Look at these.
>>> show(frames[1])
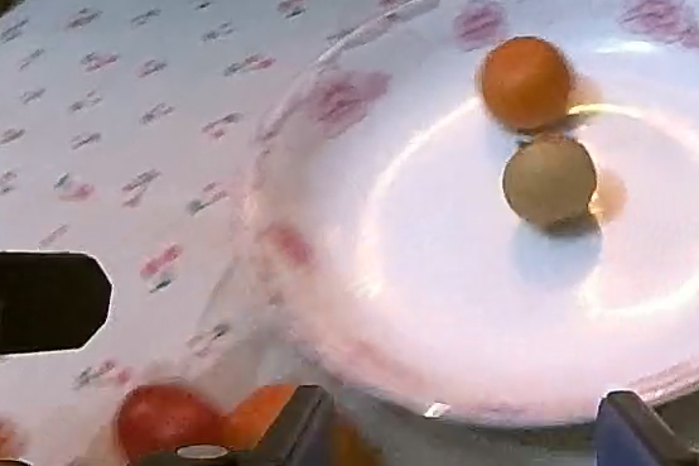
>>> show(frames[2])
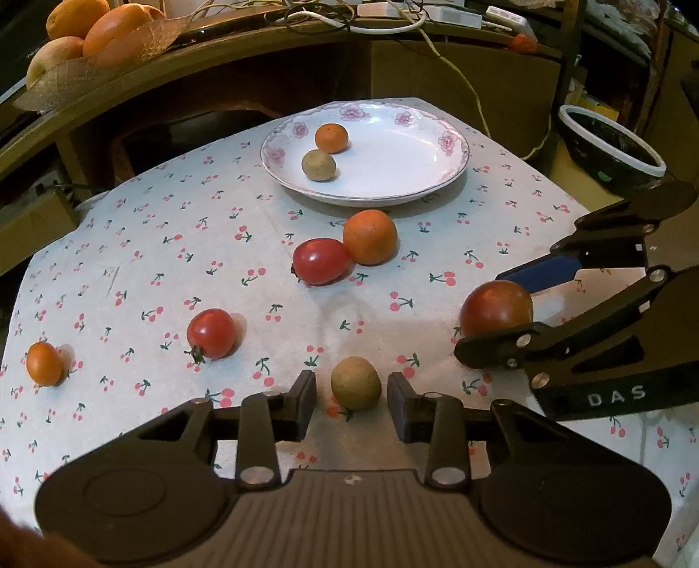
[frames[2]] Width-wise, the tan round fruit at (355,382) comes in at 2.3 cm.
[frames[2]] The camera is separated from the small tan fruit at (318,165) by 24.7 cm.
